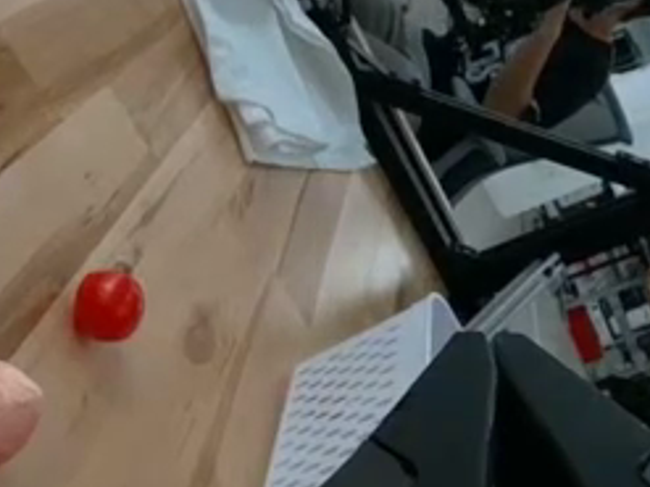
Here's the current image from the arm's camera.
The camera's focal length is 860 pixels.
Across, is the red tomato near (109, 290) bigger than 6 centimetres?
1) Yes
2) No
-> 2) No
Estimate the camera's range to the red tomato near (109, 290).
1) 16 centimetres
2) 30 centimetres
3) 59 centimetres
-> 2) 30 centimetres
